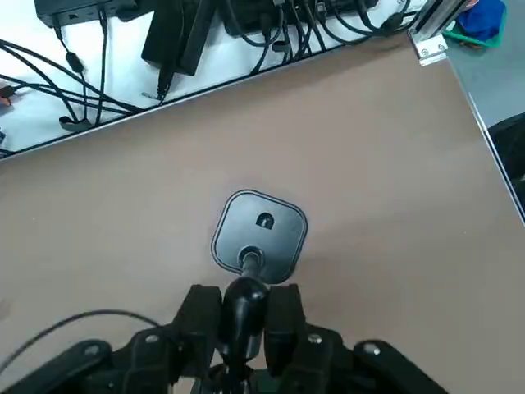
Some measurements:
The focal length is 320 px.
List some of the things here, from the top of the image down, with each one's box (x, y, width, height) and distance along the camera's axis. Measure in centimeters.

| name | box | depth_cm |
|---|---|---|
| blue cloth | [456, 0, 49, 41] | 136.1 |
| black power adapter | [142, 0, 74, 94] | 46.1 |
| black cable | [301, 0, 25, 52] | 49.0 |
| black cable | [158, 2, 27, 104] | 48.3 |
| black cable | [94, 7, 14, 119] | 50.6 |
| green plastic tray | [443, 9, 63, 39] | 136.2 |
| black cable | [53, 16, 35, 105] | 49.5 |
| black cable | [281, 18, 13, 46] | 51.8 |
| black cable | [0, 74, 133, 41] | 44.3 |
| black cable | [0, 309, 163, 66] | 44.7 |

